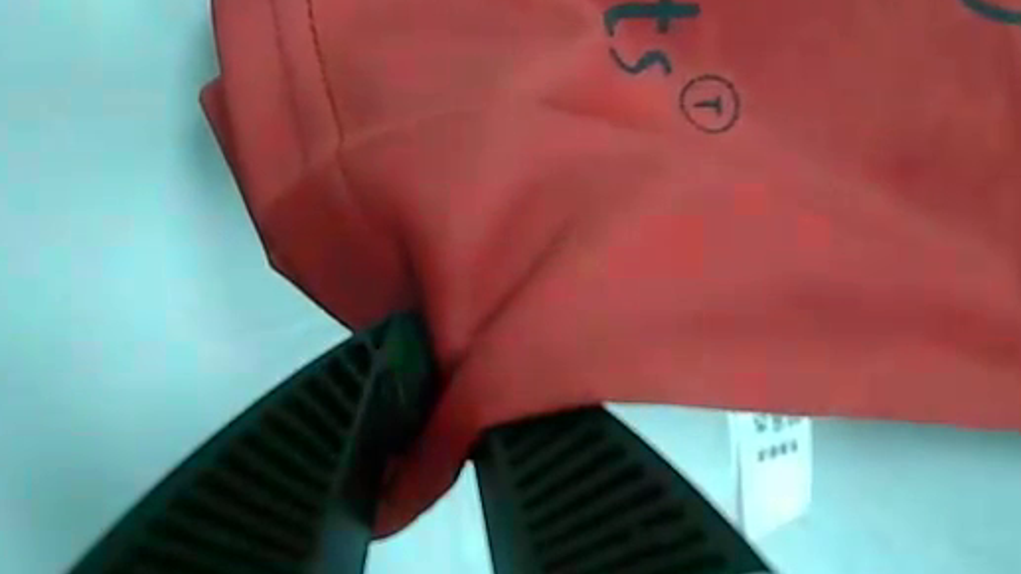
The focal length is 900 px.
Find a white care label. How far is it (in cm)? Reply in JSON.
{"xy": [769, 458], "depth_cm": 20.8}
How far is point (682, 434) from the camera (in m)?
0.21
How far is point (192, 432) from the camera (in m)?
0.21
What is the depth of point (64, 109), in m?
0.18
